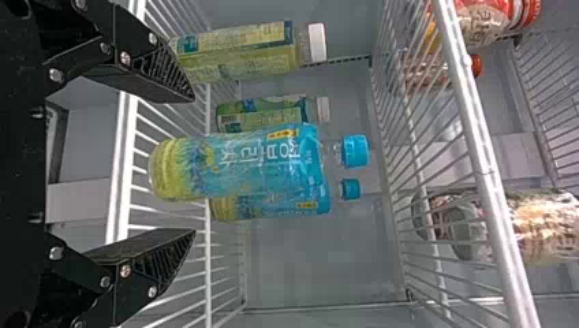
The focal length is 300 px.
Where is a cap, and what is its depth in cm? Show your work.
Position in the image: (354, 142)
Edges: (355, 135), (355, 167)
Span in pixels = 167 - 135 = 32 px
True span: about 2.9 cm
Depth = focal length * true span / span in pixels = 300 * 2.9 / 32 = 27.2 cm
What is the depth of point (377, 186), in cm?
55.6
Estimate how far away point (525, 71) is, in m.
0.561
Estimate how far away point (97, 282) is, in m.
0.099
